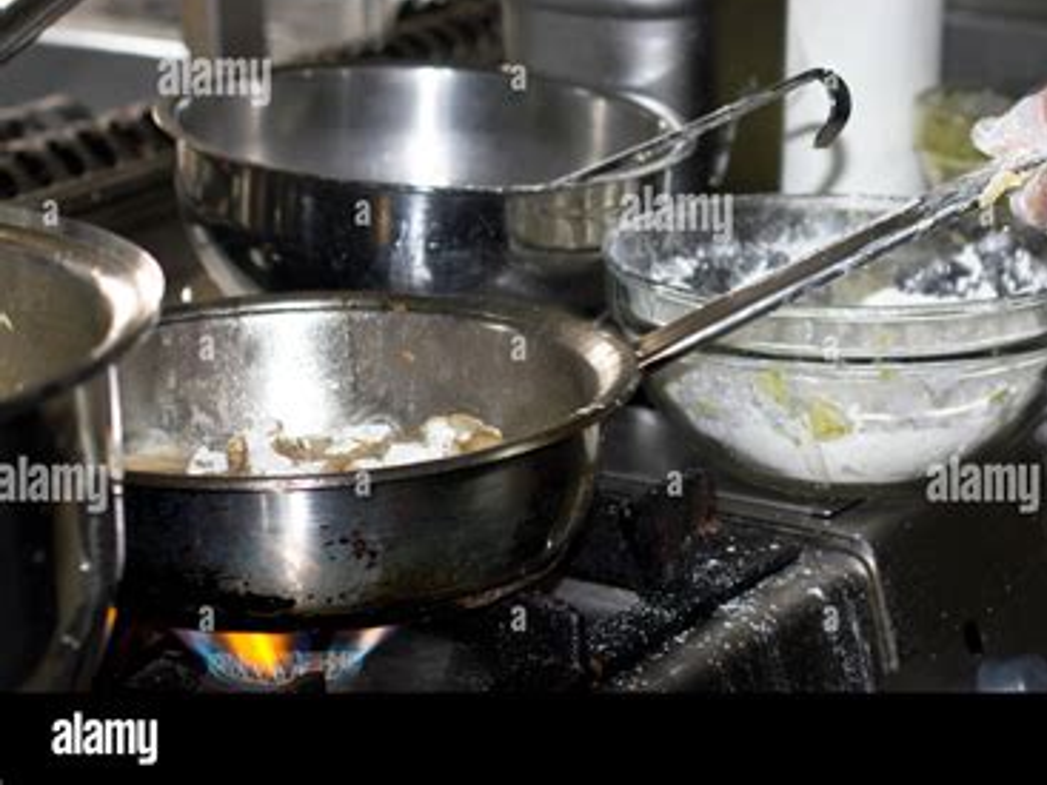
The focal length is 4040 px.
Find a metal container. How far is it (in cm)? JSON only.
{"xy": [409, 184], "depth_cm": 215.3}
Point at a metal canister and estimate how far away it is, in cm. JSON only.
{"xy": [654, 4], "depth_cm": 233.3}
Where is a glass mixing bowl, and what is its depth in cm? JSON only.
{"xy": [857, 338], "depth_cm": 206.9}
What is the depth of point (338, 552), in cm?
182.8
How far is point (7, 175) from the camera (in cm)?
242.6
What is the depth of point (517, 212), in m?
2.12
